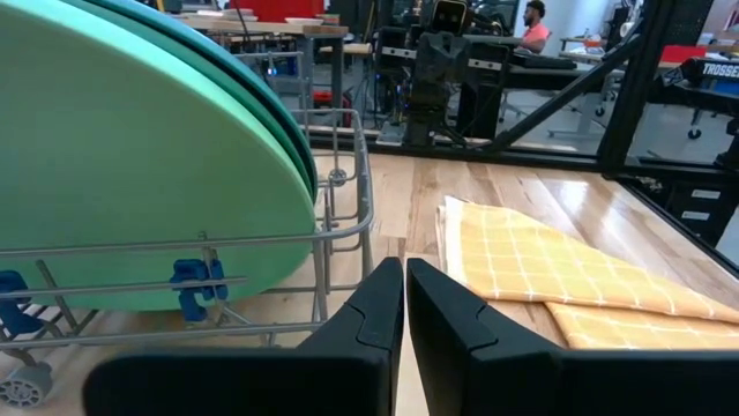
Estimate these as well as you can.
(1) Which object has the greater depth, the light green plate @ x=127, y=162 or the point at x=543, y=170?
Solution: The point at x=543, y=170.
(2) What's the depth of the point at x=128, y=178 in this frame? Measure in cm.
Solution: 16.7 centimetres.
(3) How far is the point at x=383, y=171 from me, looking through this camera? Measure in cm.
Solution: 66.1 centimetres.
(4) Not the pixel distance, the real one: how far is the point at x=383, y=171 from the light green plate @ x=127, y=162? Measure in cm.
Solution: 51.9 centimetres.
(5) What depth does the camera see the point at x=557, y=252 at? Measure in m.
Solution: 0.411 metres.
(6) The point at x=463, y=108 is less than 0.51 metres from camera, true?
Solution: No.
